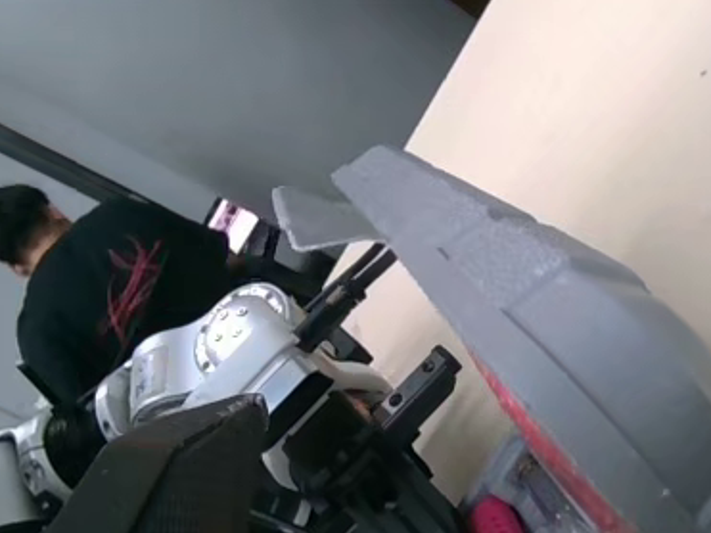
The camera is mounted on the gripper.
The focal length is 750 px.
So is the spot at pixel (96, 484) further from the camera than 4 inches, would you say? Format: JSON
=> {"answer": false}
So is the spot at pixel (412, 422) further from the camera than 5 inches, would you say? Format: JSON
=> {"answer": true}
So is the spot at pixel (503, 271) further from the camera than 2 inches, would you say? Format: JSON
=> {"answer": true}
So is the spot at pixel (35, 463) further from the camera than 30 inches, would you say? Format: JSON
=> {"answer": false}
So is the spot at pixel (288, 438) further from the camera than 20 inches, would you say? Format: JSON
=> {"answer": false}
